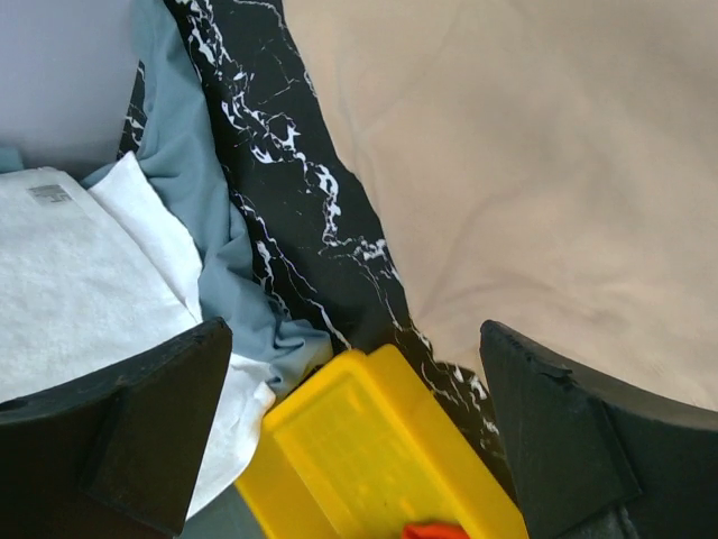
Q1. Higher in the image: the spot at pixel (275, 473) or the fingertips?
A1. The fingertips are higher in the image.

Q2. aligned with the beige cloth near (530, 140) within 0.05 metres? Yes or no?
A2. no

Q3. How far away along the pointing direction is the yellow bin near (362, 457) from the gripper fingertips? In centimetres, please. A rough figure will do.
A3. The yellow bin near (362, 457): 5 centimetres.

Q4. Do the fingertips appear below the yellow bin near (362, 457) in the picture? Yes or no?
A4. No.

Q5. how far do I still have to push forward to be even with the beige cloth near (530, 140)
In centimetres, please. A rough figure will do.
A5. Approximately 14 centimetres.

